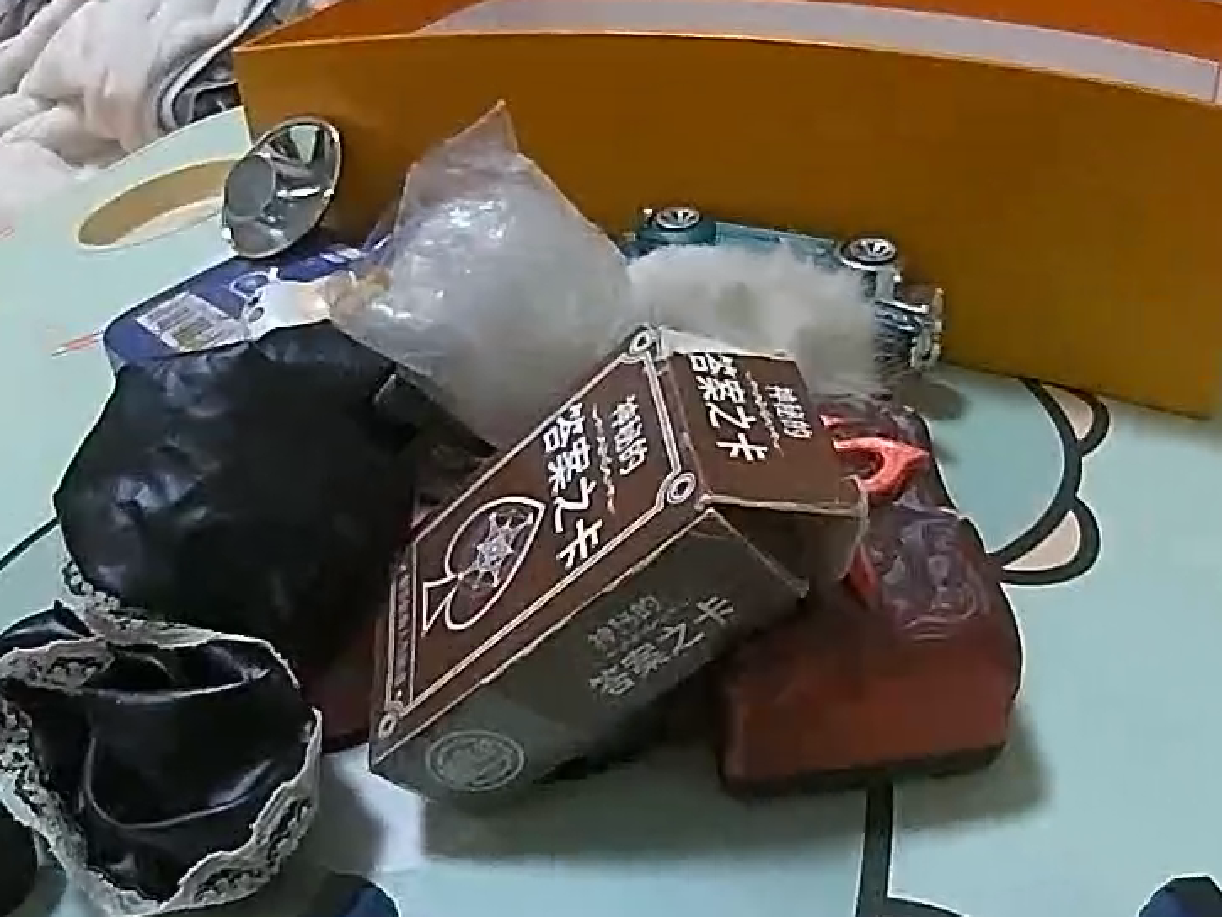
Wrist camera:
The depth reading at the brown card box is 10.6 cm.
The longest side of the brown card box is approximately 7.0 cm.
